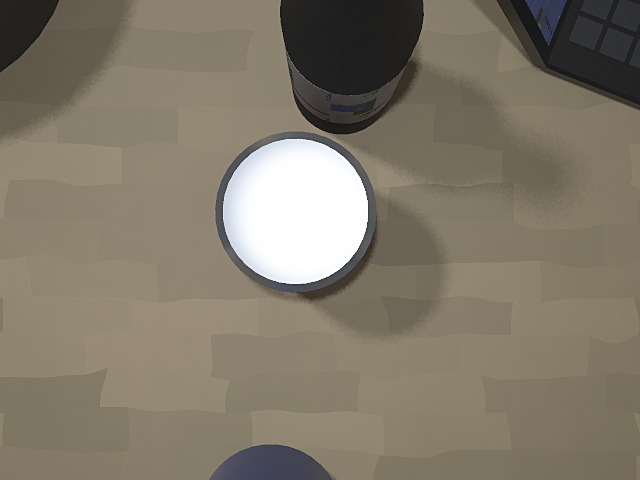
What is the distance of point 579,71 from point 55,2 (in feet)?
1.030

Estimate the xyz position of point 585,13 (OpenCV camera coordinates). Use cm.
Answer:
(15.6, -13.3, 43.3)

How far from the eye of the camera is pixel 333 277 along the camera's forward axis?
33.6 cm

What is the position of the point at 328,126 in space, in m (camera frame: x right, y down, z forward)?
(0.005, -0.065, 0.422)

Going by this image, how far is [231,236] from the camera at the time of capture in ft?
1.096

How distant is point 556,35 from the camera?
0.431 m

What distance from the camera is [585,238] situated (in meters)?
0.444

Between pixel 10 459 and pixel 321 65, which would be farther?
pixel 10 459

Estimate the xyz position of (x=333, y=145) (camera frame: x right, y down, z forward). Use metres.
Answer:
(0.006, -0.043, 0.336)

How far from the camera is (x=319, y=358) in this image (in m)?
0.443

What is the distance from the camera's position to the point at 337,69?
29.8cm

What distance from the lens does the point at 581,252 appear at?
44.4 cm

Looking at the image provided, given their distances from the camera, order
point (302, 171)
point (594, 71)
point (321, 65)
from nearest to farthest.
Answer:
point (321, 65) < point (302, 171) < point (594, 71)

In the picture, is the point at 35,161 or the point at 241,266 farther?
the point at 35,161

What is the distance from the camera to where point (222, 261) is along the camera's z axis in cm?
44.4

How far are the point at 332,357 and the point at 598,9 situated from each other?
0.848ft

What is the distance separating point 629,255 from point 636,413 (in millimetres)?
95

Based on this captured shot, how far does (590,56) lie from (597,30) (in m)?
0.016

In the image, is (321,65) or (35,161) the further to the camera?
(35,161)

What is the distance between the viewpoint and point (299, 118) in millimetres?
445

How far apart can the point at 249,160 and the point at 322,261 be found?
0.185 feet

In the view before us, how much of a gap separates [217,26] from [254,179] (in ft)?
0.505

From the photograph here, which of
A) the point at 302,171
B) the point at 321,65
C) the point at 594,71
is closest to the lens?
the point at 321,65
